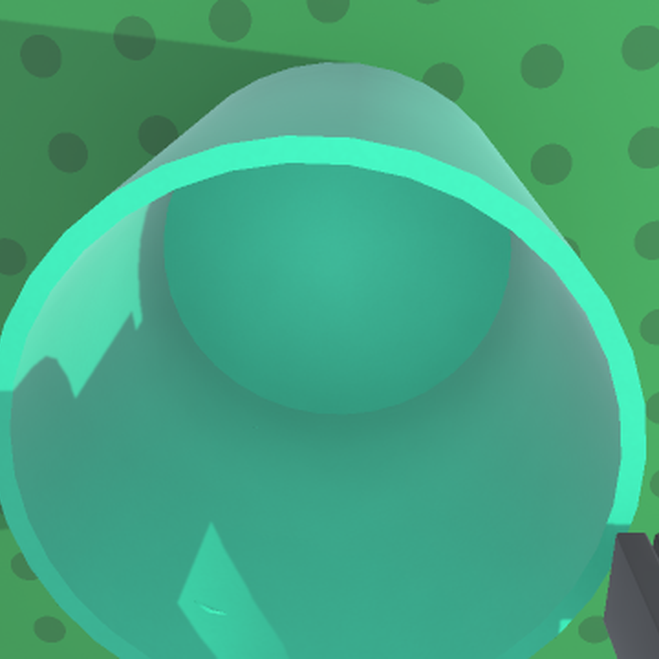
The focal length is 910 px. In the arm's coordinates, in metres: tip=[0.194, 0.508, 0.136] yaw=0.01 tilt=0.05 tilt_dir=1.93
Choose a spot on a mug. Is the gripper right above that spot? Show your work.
Mug: pixel (317, 392)
Going straight down, the gripper lands at: (522, 316)
Gap right in the image ≈ -0.047 m
Gap up in the image ≈ -0.019 m
Image right, in the arm's axes = (cos(yaw), sin(yaw)) = (cos(0.01), sin(0.01)) = (1.000, 0.010)
Image up, in the arm's axes = (-sin(yaw), cos(yaw)) = (-0.010, 1.000)
Move = gap right × image right + gap up × image up = -0.047 × (1.000, 0.010) + (-0.019) × (-0.010, 1.000) = (-0.047, -0.019) m
Goal = tip + move = (0.194, 0.508) + (-0.047, -0.019) = (0.147, 0.489) m
Distance to move = √((-0.047)² + (-0.019)²) = 0.051 m
Lined up (within 0.02 m)? 0.051 ≥ 0.02, so no
